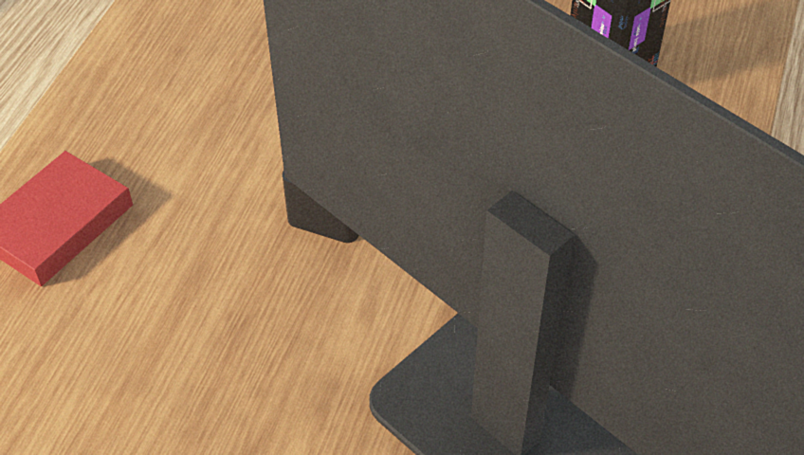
The box at pixel (x=58, y=216) is how far from the surface at (x=228, y=208), in mm? Answer: 160 mm.
Where along the depth axis is the surface at (x=152, y=414), counting from the camera, in mm? Answer: 1028 mm.
distance camera the box at pixel (x=58, y=216)
Measure in mm. Answer: 1134 mm.
In this photo, does the surface at (x=2, y=137) lie less than 1000 mm from the point the shot was taken from? Return a boolean. Answer: False
Let me know the depth of the surface at (x=210, y=361). Measure in mm. Answer: 1061 mm.
Guess how far the surface at (x=228, y=208) is from the lens. Measure in mm. Answer: 1174 mm.
